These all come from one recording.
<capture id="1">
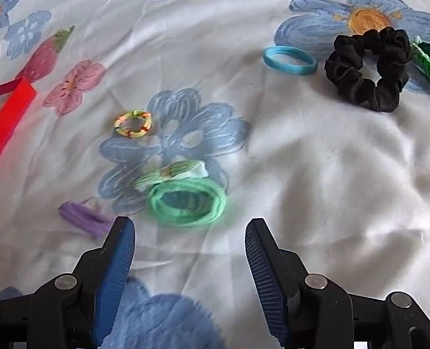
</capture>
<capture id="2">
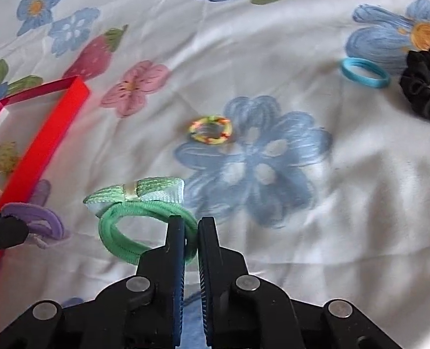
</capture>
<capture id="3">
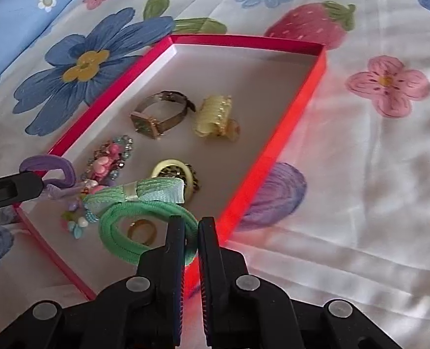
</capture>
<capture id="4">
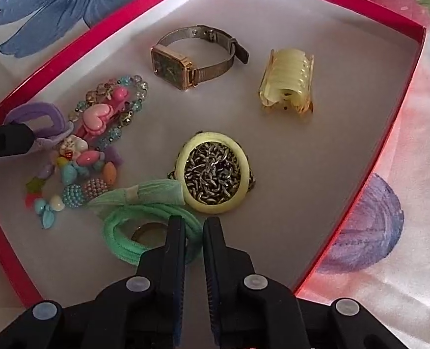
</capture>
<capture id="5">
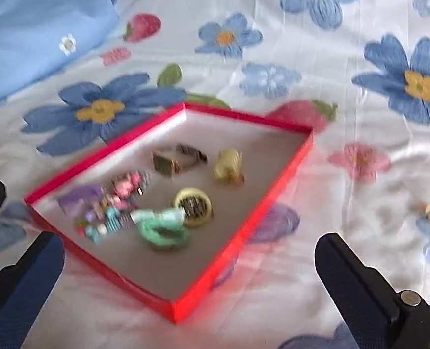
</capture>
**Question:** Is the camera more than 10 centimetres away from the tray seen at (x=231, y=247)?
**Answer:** Yes.

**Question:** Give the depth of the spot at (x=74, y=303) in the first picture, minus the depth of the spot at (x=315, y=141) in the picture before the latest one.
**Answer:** -8.8 centimetres.

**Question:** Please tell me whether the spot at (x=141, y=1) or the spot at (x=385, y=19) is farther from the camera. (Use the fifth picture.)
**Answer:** The spot at (x=141, y=1).

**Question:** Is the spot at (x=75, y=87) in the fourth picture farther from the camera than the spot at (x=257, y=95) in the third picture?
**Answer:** No.

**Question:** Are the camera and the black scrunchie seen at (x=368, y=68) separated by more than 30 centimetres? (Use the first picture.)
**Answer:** No.

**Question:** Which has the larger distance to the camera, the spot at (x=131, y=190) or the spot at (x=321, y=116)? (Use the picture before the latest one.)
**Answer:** The spot at (x=321, y=116).

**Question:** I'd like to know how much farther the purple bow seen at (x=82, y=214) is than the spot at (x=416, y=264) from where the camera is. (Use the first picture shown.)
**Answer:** Approximately 5.2 centimetres.

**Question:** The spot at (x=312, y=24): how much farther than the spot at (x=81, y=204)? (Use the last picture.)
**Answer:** Approximately 24.9 centimetres.

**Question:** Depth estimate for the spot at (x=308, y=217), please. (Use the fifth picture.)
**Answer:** Approximately 27.2 centimetres.

